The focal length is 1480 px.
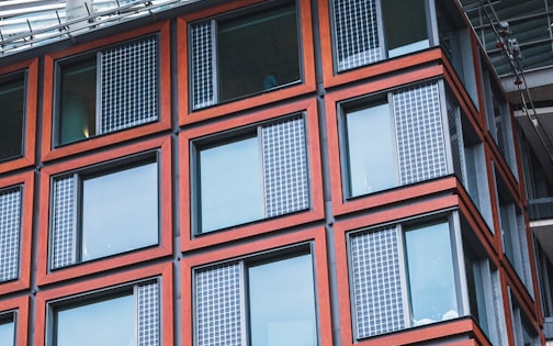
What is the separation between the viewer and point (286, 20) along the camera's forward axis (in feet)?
132

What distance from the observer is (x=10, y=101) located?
42.4 meters

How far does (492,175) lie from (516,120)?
6630 millimetres

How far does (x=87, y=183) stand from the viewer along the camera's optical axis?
40046 mm

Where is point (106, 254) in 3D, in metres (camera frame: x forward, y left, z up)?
(38.52, 4.43, -2.12)

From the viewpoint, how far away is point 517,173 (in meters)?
45.5

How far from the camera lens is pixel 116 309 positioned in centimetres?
3767

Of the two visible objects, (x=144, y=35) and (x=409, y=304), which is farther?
(x=144, y=35)

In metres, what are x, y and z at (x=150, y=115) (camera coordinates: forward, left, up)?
(40.05, 3.40, 1.55)

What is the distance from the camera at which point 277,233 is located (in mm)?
36743

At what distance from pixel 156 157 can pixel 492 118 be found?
407 inches

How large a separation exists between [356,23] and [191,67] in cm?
466

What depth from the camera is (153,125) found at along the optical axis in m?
39.6

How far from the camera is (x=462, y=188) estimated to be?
3609 centimetres

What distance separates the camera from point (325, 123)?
37.8 metres

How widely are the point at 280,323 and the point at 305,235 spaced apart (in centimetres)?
230

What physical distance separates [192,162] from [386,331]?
24.7 ft

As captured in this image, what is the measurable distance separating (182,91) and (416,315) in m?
9.55

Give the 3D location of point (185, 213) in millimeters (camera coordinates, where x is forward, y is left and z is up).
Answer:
(37979, 2325, -1042)

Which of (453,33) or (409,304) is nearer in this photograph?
(409,304)
